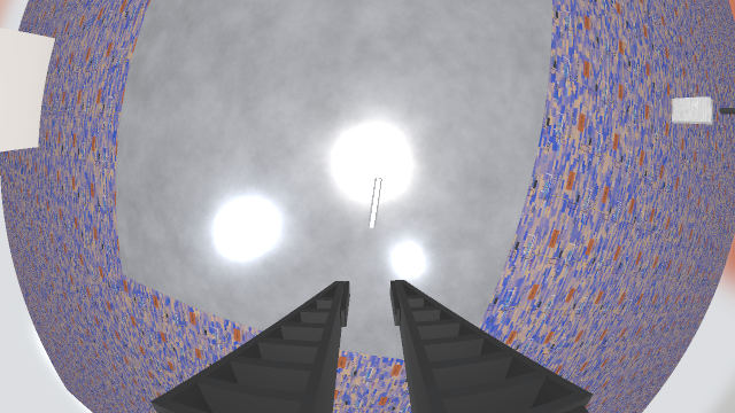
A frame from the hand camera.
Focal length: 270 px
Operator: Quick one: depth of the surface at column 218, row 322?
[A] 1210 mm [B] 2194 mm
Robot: [A] 1210 mm
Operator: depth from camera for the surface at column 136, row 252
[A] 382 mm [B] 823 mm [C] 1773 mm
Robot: [A] 382 mm
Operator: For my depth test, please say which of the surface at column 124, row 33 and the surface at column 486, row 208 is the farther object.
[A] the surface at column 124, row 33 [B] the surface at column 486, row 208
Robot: [A] the surface at column 124, row 33
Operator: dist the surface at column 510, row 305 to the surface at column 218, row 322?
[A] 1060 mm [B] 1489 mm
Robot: [B] 1489 mm
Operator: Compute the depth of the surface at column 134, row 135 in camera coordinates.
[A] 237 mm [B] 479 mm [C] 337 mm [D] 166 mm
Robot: [C] 337 mm
